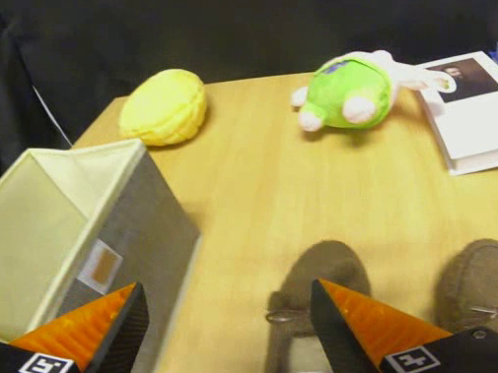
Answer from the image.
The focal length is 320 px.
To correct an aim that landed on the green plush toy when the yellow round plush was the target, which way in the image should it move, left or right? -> Left
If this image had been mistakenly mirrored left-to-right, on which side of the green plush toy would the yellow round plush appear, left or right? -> Right
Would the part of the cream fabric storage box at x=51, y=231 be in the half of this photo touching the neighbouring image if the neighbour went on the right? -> No
